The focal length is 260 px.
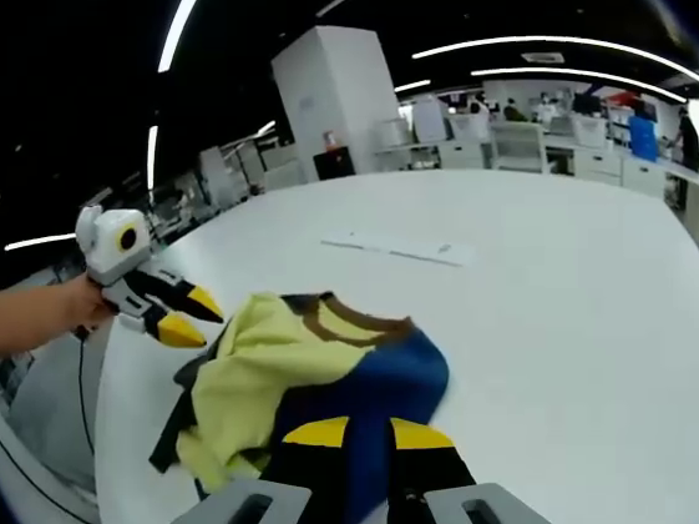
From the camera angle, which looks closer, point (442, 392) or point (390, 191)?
point (442, 392)

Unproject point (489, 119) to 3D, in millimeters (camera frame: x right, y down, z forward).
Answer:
(1168, -1279, 1815)

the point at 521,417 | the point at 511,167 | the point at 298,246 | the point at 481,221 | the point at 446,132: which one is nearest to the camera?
the point at 521,417

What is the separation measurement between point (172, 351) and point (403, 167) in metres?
2.937

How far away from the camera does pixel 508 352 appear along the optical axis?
17.6cm

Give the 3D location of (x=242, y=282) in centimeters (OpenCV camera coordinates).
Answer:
(-20.1, 3.5, 46.8)

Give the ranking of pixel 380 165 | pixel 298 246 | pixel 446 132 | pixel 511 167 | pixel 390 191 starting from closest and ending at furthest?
pixel 298 246
pixel 390 191
pixel 511 167
pixel 446 132
pixel 380 165

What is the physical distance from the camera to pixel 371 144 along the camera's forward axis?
108.87 inches

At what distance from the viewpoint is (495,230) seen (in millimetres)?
364

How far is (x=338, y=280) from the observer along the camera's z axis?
36.2 centimetres

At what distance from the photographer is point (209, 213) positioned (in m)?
4.771

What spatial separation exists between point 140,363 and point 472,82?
6343 millimetres

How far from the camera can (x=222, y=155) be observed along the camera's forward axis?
15.701ft

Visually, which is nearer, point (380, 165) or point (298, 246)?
point (298, 246)

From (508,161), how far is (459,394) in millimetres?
2053

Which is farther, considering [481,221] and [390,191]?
[390,191]

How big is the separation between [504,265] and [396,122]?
2.439 meters

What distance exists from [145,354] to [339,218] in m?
0.509

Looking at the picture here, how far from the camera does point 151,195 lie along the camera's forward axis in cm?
411.3

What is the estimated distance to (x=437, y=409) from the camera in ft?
0.513

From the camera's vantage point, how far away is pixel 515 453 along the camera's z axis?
106 mm

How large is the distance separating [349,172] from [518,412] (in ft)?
9.246

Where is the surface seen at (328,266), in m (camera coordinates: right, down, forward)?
(-0.033, 0.007, 0.409)
